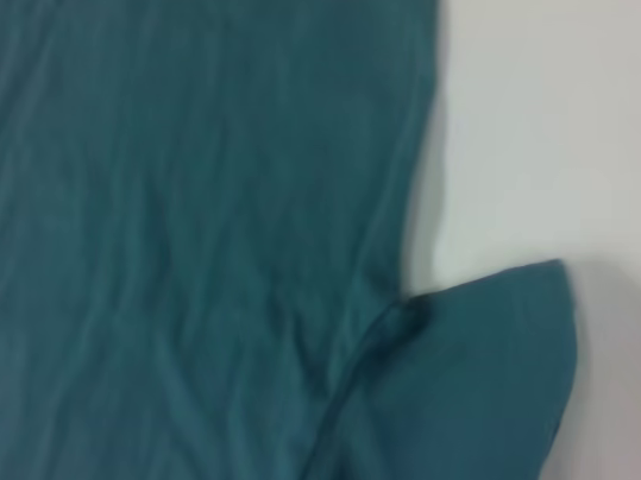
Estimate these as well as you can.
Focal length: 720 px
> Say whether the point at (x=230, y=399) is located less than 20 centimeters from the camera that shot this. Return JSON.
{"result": false}
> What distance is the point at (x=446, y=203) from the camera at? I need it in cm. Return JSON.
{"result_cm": 28.6}
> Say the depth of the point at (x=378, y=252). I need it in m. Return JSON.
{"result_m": 0.289}
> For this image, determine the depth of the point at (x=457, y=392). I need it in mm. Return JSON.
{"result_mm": 258}
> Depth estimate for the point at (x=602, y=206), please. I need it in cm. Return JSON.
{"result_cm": 26.3}
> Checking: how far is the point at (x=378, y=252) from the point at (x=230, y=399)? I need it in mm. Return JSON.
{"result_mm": 85}
